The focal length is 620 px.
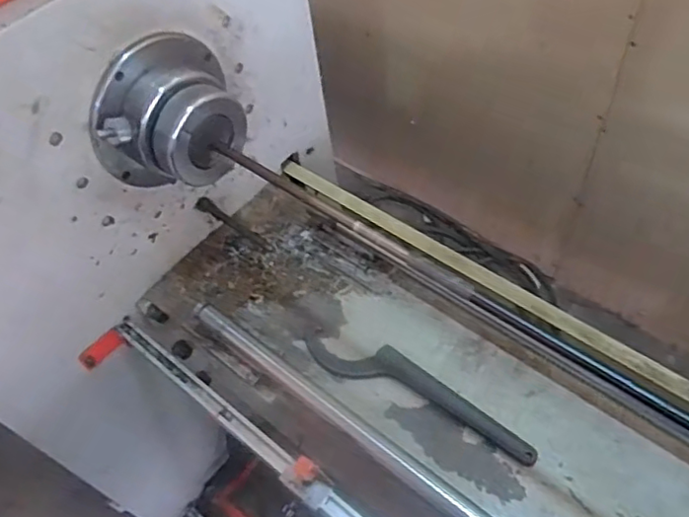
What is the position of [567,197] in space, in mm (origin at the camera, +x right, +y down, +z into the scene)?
(544, -148, 1504)

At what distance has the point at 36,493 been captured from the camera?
145.8 cm

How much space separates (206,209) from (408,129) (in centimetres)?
81.4

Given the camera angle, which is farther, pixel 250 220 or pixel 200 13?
pixel 250 220

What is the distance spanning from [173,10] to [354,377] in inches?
19.59

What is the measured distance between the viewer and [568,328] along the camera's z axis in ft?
2.760

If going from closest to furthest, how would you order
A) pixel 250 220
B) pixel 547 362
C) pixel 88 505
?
pixel 547 362, pixel 250 220, pixel 88 505

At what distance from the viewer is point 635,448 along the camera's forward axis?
73.5 centimetres

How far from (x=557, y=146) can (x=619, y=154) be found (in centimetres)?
14.1

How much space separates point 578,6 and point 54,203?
1120mm

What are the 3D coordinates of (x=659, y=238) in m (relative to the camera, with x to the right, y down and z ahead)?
(0.720, -0.046, 1.406)

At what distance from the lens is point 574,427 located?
29.47 inches

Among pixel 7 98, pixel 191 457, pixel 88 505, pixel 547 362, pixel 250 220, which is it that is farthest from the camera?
pixel 88 505

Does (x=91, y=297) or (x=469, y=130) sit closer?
(x=91, y=297)

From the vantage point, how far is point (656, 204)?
1377 millimetres

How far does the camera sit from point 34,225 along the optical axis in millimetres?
709

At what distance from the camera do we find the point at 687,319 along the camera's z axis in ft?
4.729

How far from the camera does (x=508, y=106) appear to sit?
146.7cm

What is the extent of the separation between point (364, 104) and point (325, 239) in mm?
739

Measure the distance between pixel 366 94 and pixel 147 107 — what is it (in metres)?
0.946

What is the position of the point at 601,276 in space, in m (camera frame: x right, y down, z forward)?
(0.645, 0.046, 1.546)

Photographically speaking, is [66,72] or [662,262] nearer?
[66,72]

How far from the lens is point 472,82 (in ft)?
4.812
